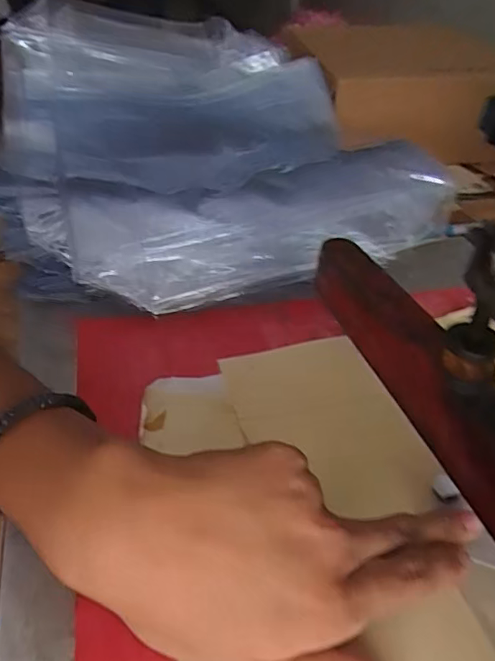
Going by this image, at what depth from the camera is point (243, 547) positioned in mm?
181

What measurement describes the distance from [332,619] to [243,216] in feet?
0.870

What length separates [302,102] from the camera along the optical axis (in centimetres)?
53.9

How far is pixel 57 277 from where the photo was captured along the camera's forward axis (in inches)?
14.84

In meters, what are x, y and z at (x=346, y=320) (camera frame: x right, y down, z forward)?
(0.053, -0.005, 0.280)

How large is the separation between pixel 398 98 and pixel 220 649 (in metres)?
0.535

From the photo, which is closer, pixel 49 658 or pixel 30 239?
pixel 49 658

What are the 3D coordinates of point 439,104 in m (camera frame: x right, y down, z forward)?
(0.204, -0.240, 0.550)

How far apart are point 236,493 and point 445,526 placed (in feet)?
0.366

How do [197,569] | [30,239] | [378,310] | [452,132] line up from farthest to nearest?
1. [452,132]
2. [30,239]
3. [378,310]
4. [197,569]

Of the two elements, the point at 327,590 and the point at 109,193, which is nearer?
the point at 327,590

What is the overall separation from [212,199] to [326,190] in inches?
3.39

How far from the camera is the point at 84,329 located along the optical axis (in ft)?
1.197

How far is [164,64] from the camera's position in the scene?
562 millimetres

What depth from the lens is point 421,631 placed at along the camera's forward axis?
0.217 m

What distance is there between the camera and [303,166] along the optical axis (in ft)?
1.375

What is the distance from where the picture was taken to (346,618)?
18.8 centimetres

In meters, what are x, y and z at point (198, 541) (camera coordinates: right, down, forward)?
(-0.017, 0.072, 0.177)

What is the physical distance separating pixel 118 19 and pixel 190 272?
15.04 inches

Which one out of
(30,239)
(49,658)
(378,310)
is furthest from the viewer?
(30,239)

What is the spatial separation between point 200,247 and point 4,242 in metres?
0.150

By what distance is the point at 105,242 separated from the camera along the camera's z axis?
0.345 metres
